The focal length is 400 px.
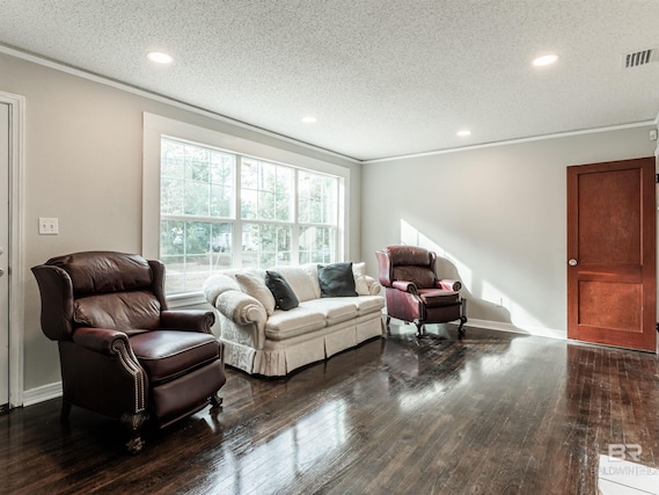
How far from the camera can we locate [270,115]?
4074 millimetres

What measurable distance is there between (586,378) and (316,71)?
131 inches

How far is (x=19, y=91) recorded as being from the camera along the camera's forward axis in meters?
2.63

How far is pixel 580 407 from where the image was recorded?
2788mm

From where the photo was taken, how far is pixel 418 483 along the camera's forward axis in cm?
189

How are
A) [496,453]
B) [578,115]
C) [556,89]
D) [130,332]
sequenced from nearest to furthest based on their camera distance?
1. [496,453]
2. [130,332]
3. [556,89]
4. [578,115]

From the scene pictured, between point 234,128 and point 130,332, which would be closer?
point 130,332

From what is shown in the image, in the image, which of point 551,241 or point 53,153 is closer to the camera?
point 53,153

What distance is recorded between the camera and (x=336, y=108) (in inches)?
152

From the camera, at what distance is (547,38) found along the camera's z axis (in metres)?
2.54

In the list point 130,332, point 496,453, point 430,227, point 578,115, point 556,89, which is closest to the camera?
point 496,453

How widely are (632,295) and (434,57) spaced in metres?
3.42

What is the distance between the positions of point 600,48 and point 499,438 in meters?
2.57

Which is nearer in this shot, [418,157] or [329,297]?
[329,297]

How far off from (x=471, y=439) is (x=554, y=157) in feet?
12.4

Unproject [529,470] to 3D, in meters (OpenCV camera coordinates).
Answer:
(1.00, 1.11, 2.02)

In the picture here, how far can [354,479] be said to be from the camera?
1.91m

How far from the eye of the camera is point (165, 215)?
141 inches

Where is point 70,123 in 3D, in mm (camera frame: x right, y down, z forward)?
(-1945, -928, 2888)

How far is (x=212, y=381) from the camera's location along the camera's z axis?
2551mm

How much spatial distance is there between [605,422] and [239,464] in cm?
227

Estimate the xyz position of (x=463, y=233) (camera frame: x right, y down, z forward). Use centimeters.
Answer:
(182, -19, 543)

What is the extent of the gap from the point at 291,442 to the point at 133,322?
53.9 inches
